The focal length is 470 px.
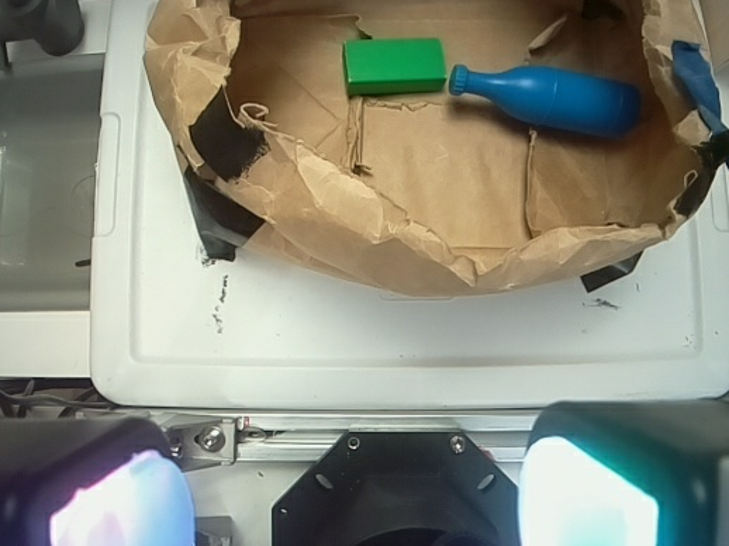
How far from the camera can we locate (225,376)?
280 mm

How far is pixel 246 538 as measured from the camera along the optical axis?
0.271 m

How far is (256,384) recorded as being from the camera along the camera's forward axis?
0.280m

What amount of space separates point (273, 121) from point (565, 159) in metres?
0.187

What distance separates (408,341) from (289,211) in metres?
0.137

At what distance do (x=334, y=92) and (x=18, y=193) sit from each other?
22.7 cm

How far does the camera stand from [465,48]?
1.005ft

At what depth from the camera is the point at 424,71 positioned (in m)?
0.288

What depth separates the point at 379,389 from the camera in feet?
0.923

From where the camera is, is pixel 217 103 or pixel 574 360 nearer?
pixel 217 103

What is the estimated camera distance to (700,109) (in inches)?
7.54

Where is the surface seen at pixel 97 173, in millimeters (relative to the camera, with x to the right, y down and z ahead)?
(-175, -65, 291)

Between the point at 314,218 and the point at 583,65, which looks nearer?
the point at 314,218

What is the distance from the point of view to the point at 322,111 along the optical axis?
29.7cm

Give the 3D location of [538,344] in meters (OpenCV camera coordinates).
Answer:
(0.106, 0.043, 0.286)

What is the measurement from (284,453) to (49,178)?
0.798 feet

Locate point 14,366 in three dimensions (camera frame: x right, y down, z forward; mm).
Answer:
(-230, 61, 281)

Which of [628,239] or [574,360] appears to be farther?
[574,360]

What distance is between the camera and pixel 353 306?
0.286 metres

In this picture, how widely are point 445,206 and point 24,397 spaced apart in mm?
301

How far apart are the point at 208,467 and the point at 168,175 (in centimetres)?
18.7
